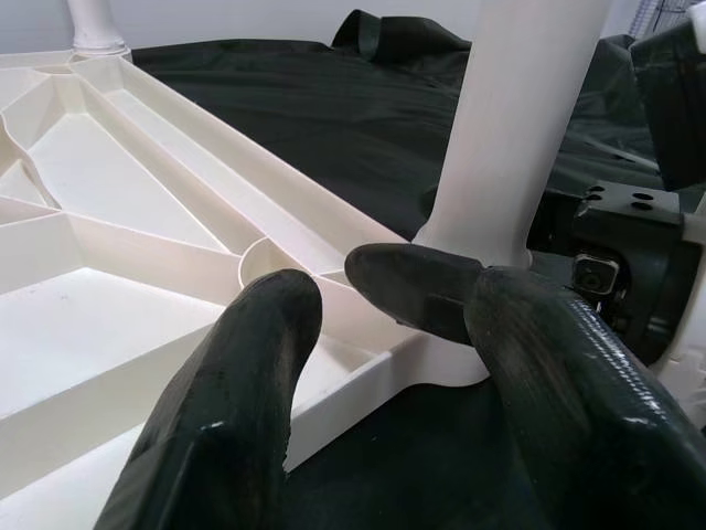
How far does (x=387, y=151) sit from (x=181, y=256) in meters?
0.219

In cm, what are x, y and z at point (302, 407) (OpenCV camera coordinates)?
(-1.5, 3.8, 11.9)

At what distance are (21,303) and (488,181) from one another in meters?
0.189

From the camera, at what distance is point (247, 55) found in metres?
0.536

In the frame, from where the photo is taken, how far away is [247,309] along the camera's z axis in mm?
78

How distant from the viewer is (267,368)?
67 mm

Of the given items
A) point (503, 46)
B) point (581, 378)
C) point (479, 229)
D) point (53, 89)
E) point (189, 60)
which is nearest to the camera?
point (581, 378)

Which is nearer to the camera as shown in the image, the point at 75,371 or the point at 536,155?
the point at 536,155

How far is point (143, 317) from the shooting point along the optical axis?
18.1cm

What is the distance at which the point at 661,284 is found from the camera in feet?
0.397

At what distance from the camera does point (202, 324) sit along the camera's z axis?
0.178 metres

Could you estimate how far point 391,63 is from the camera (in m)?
0.581

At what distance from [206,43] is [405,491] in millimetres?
544

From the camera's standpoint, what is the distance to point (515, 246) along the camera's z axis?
0.471 ft

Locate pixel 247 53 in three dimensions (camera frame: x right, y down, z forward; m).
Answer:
(-0.136, -0.261, 0.544)

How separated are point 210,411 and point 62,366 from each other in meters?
0.134

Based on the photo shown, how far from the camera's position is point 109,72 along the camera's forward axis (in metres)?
0.394

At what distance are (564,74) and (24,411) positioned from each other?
0.531ft

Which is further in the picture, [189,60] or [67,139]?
[189,60]

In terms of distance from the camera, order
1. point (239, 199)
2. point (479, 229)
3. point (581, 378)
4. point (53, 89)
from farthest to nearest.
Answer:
point (53, 89) → point (239, 199) → point (479, 229) → point (581, 378)

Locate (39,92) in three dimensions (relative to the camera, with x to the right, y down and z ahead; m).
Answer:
(-0.238, -0.130, 0.329)

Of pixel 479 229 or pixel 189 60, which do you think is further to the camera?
pixel 189 60

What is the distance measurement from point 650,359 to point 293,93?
410 mm
